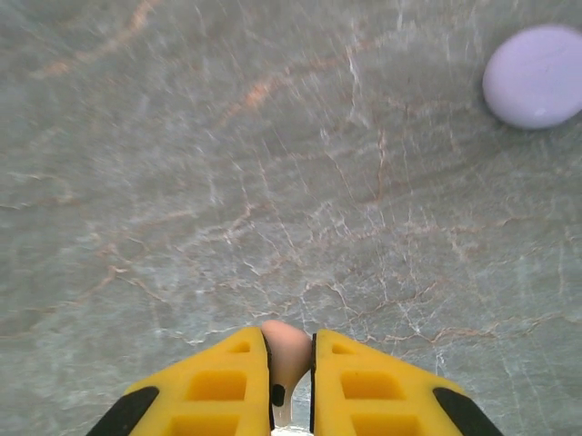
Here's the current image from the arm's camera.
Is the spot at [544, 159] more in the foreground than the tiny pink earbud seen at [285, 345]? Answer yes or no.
no
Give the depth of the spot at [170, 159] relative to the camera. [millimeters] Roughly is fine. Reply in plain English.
From the lens, the spot at [170, 159] is about 237 millimetres away.
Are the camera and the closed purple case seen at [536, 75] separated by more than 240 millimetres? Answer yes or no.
no
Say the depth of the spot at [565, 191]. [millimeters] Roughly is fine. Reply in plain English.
The camera depth at the spot at [565, 191] is 180 millimetres.
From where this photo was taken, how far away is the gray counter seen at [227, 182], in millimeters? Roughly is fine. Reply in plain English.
The distance between the lens and the gray counter seen at [227, 182] is 226 millimetres.
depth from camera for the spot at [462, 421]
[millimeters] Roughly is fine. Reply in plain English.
Measured from the camera, the spot at [462, 421] is 54 millimetres away.
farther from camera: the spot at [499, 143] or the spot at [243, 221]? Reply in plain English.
Measured from the camera, the farther of the spot at [499, 143] and the spot at [243, 221] is the spot at [243, 221].
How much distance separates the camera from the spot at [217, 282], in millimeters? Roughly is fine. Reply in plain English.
The distance from the camera to the spot at [217, 282] is 221 millimetres.
